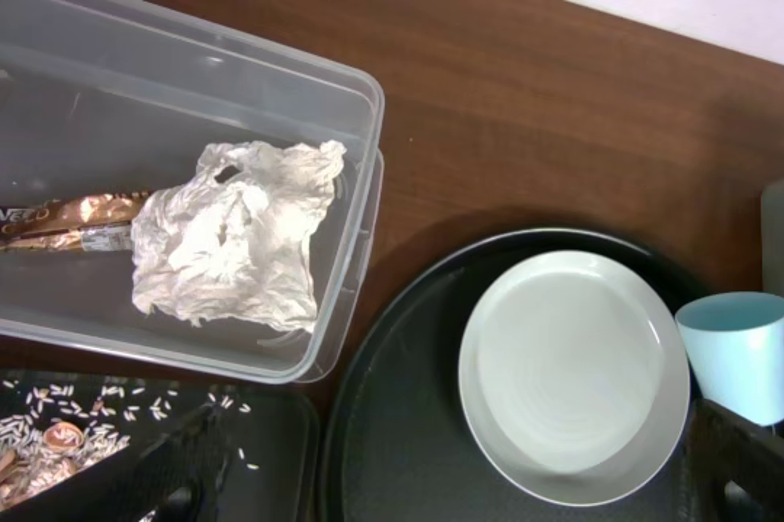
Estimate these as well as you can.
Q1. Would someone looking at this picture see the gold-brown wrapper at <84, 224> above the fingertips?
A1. yes

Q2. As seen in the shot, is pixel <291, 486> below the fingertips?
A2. yes

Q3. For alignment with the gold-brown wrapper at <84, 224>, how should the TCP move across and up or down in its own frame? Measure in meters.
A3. left by 0.239 meters, down by 0.036 meters

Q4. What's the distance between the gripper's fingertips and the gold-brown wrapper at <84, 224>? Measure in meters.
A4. 0.317 meters

